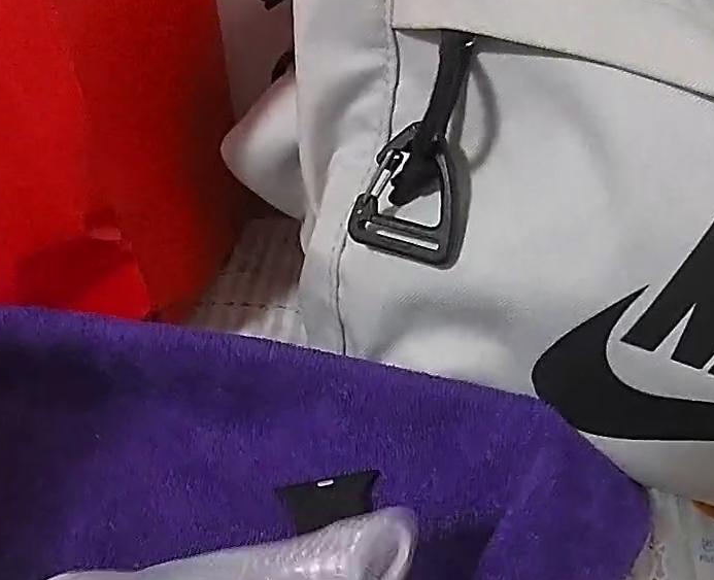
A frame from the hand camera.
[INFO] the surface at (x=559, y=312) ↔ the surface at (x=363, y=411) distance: 7cm.
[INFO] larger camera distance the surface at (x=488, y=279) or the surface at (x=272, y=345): The surface at (x=272, y=345).
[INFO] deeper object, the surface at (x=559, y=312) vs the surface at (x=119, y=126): The surface at (x=119, y=126).
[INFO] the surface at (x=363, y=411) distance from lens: 19cm.
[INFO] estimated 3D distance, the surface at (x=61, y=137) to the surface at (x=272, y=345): 9cm.
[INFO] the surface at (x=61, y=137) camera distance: 18cm.
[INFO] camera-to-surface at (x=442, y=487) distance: 18cm.
